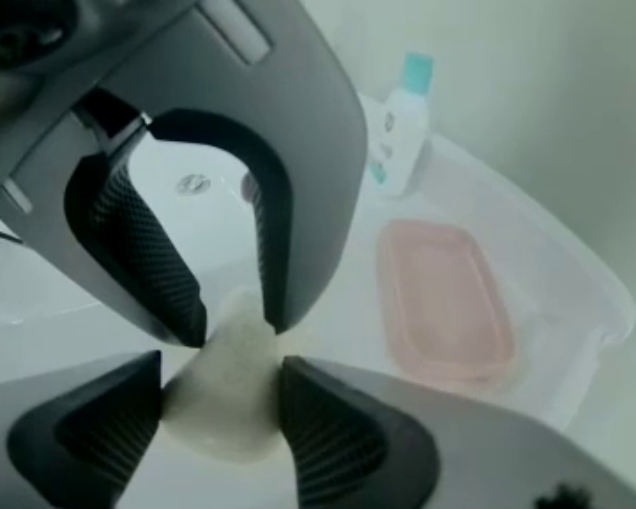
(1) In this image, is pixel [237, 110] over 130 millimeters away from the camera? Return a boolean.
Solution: False
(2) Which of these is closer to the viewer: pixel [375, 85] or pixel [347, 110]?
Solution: Pixel [347, 110].
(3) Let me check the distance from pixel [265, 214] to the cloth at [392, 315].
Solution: No cloth in this image.
